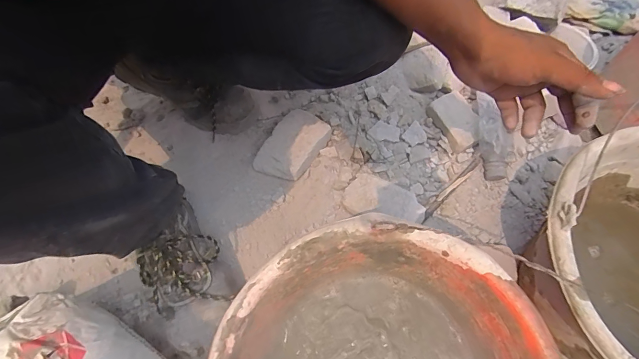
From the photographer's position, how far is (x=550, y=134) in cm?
62.6

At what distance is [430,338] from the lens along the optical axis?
39.6 cm

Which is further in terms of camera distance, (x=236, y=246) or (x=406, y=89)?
(x=406, y=89)

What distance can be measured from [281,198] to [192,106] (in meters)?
0.22

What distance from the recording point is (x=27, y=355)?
0.37 metres

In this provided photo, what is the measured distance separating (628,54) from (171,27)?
661mm

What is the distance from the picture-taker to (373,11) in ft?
1.19

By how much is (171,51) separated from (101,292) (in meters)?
0.36

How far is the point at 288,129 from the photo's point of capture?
59.1 cm

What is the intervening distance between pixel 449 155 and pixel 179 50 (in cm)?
44.7

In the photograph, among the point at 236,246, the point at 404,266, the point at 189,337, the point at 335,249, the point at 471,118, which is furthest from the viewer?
the point at 471,118

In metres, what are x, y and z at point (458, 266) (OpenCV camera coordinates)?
(0.132, 0.084, 0.340)

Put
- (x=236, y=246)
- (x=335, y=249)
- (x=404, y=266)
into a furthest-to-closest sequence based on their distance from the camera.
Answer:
(x=236, y=246)
(x=404, y=266)
(x=335, y=249)

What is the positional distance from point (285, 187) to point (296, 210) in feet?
0.14

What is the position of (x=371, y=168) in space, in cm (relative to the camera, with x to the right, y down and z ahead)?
(8.8, -1.8, 60.1)

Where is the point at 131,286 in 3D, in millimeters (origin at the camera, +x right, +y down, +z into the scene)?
(-277, 157, 523)

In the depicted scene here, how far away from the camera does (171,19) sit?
1.448ft

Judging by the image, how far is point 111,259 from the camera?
546 mm

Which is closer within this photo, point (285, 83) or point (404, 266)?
point (404, 266)

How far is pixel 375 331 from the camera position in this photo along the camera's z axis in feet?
1.29

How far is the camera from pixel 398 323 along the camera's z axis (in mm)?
400

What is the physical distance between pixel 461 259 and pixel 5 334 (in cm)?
47.6

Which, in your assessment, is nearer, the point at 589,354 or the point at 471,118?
the point at 589,354
